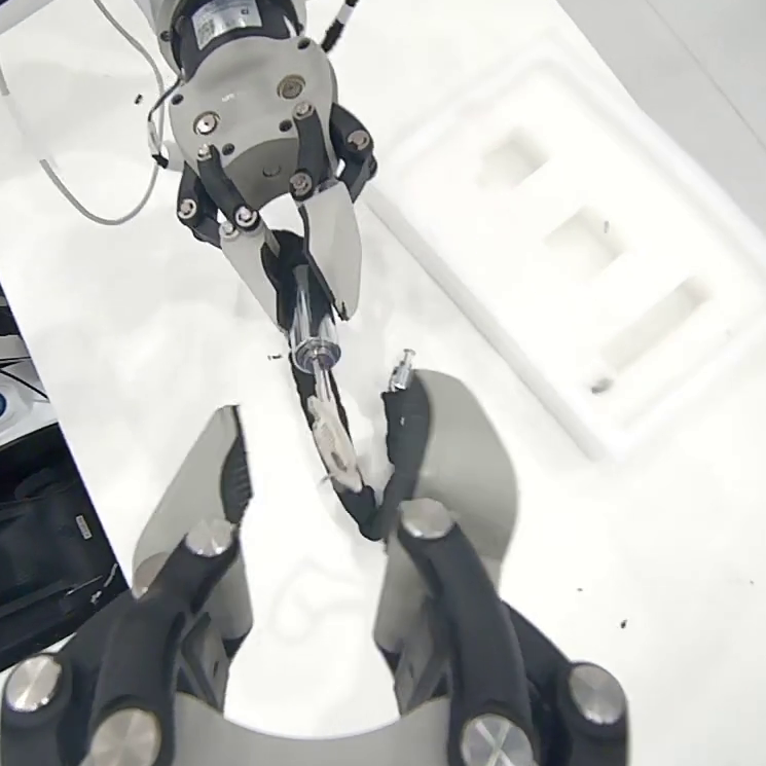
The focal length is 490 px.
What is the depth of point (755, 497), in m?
0.383
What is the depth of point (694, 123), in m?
1.035
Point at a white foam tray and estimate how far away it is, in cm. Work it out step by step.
Position in the image: (598, 259)
Edge pixels: (454, 93), (713, 387)
Apparent span = √((713 - 454)² + (387 - 93)²) = 392 px
Real span ≈ 32.5 cm
Distance = focal length × real span / apparent span = 490 × 32.5 / 392 = 40.6 cm
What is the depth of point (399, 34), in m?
0.453
